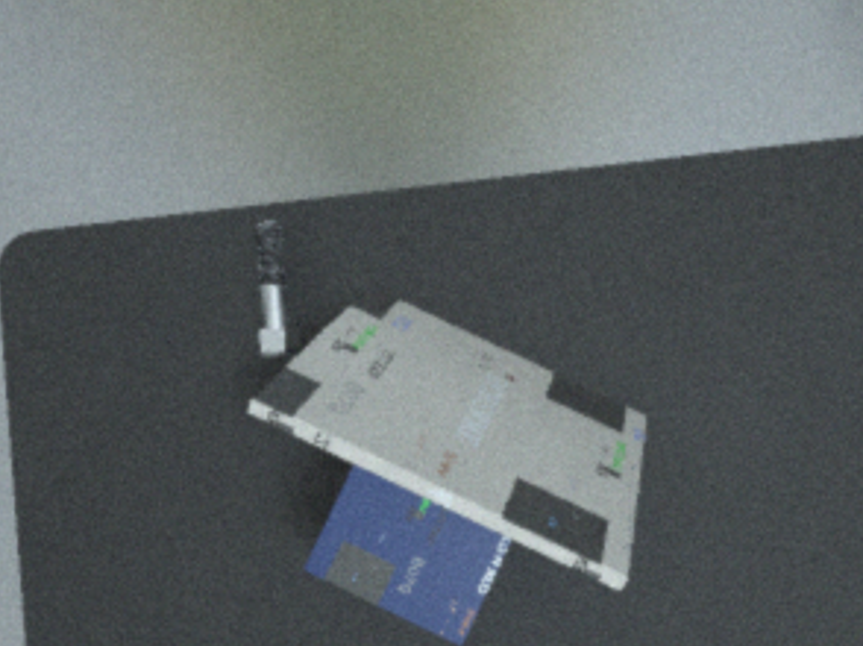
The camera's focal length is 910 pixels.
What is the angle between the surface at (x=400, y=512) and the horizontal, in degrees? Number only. 0
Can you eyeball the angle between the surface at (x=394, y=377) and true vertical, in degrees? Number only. 31
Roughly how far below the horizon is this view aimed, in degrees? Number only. 82
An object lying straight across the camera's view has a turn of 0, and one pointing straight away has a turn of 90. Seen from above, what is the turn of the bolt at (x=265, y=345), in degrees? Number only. 85
